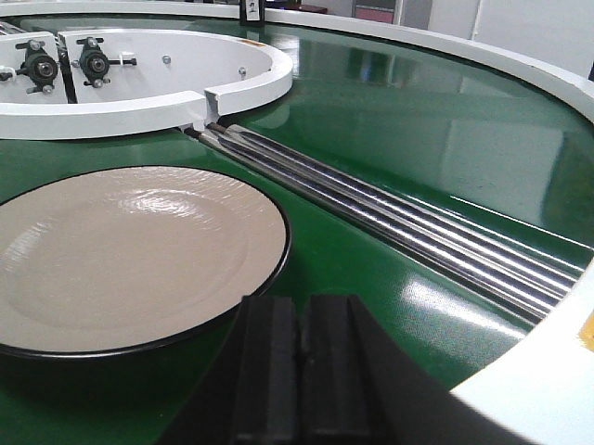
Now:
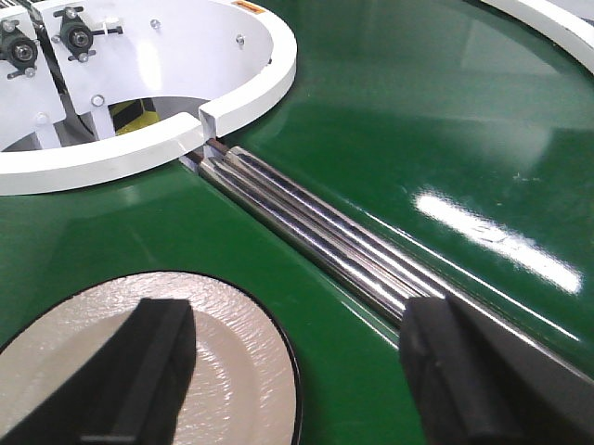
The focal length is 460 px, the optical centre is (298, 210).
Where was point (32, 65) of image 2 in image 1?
[50, 83]
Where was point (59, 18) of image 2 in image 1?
[81, 45]
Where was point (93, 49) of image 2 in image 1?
[107, 77]
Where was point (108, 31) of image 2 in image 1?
[123, 61]
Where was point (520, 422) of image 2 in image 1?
on the gripper
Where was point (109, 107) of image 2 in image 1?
hidden
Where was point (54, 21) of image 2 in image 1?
[76, 48]
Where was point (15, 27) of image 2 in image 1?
[41, 47]
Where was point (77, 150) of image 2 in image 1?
[90, 106]
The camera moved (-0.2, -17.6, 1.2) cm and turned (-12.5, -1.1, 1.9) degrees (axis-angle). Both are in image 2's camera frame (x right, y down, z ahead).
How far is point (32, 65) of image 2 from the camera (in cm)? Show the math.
In image 1: (50, 83)
Lens distortion: small
With the camera's turn undone = (50, 83) rotated by (12.5, 1.1, -1.9) degrees = (34, -23)
Shift in y = -23 − 65 = -88 px
Pixels from centre = -23 − 210 = -233 px
Depth = (focal length × move down − pixels from centre × move ahead) / shift = (460 × (-17.6) − (-233) × 1.2) / (-88) = (-8096 − (-279.6)) / (-88) = -7816.4 / (-88) = 88.8 cm
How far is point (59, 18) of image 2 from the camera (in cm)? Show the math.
In image 1: (81, 45)
Lens distortion: small
With the camera's turn undone = (81, 45) rotated by (12.5, 1.1, -1.9) degrees = (61, -69)
Shift in y = -69 − 18 = -87 px
Pixels from centre = -69 − 210 = -279 px
Depth = (focal length × move down − pixels from centre × move ahead) / shift = (460 × (-17.6) − (-279) × 1.2) / (-87) = (-8096 − (-334.8)) / (-87) = -7761.2 / (-87) = 89.2 cm
